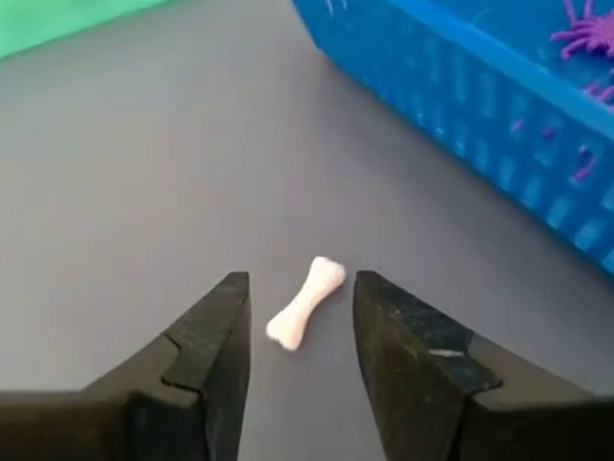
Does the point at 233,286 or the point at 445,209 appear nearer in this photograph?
the point at 233,286

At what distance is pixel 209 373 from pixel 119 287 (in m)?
0.09

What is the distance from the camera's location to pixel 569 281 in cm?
12.1

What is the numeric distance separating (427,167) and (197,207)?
0.223 ft

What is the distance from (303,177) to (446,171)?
0.130 ft

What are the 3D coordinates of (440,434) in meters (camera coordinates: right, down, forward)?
(0.019, 0.029, 0.073)

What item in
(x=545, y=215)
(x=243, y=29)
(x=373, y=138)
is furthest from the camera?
(x=243, y=29)

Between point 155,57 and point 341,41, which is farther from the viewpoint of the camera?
point 155,57

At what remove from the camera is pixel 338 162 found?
0.15 metres

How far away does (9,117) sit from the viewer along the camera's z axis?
0.18m

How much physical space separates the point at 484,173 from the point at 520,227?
1.6 centimetres

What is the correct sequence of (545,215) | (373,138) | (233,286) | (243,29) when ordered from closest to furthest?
(233,286) < (545,215) < (373,138) < (243,29)

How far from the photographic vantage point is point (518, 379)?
6.4cm

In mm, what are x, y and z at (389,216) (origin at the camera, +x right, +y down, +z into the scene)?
(22, -4, 136)

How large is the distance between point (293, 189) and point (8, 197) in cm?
10.4

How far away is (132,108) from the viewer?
6.71 inches

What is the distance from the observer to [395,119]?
148mm

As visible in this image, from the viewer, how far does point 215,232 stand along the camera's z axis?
0.14 m

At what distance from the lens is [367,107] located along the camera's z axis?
15.2cm

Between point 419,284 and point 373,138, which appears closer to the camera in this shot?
point 419,284

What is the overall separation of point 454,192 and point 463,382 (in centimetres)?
7.8

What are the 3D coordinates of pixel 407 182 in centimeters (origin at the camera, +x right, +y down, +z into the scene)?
(2.8, -1.3, 13.9)

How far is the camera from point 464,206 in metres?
0.13
